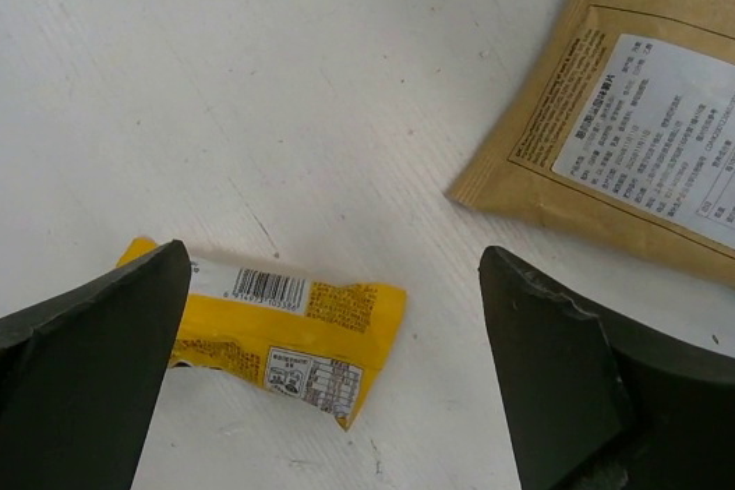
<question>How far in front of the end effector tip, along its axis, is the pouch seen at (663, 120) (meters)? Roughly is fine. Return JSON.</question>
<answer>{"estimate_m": 0.07}</answer>
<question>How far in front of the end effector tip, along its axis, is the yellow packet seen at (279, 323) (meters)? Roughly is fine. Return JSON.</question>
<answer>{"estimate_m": 0.02}</answer>
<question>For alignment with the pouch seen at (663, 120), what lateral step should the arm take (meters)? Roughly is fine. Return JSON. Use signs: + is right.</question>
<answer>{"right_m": 0.12}</answer>
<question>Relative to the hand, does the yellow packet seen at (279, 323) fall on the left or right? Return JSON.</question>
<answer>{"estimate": "left"}</answer>
